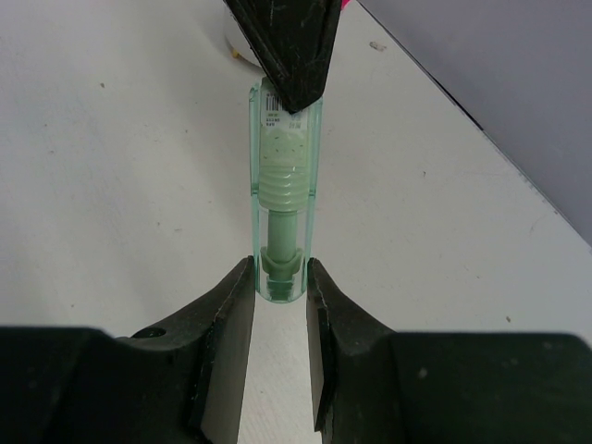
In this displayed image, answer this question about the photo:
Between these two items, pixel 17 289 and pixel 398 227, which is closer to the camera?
pixel 17 289

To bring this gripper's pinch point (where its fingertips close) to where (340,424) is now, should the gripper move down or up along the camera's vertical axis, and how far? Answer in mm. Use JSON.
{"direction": "down", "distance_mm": 19}

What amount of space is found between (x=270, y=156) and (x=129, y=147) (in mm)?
297

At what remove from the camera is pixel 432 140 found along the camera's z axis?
53.3 cm

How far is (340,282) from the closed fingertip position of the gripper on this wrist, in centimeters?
23.0

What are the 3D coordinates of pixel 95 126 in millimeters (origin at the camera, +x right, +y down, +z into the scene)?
(-208, -105, 372)

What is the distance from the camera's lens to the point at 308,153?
131 millimetres

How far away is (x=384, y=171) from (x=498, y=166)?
213 mm

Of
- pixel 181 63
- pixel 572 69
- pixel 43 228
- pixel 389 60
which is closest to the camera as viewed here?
pixel 43 228

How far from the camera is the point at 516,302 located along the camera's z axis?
0.43 metres

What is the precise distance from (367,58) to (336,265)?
0.38 meters

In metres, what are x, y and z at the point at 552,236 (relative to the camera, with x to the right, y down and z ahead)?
(0.364, 0.012, 0.509)

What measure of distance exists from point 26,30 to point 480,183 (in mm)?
602

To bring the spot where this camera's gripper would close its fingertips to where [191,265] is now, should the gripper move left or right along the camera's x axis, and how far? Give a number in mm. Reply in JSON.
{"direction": "left", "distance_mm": 90}

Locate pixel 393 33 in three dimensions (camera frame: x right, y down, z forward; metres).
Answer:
(0.186, -0.372, 0.689)

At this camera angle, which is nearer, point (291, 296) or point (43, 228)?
point (291, 296)

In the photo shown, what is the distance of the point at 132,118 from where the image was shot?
390 millimetres

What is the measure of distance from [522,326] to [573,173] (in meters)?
0.28

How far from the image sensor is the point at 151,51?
449mm

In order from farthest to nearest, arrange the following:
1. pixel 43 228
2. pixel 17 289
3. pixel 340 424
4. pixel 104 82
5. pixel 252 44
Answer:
pixel 104 82 → pixel 43 228 → pixel 17 289 → pixel 252 44 → pixel 340 424

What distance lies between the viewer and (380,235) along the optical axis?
415mm

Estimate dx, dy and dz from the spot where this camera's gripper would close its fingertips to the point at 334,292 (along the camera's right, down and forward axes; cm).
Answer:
(1.8, 0.3, -4.3)

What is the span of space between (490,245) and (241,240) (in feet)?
1.05

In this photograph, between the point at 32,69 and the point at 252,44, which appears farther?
the point at 32,69

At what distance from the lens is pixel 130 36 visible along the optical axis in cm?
45.0

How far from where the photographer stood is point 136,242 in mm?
325

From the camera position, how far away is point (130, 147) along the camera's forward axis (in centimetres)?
37.2
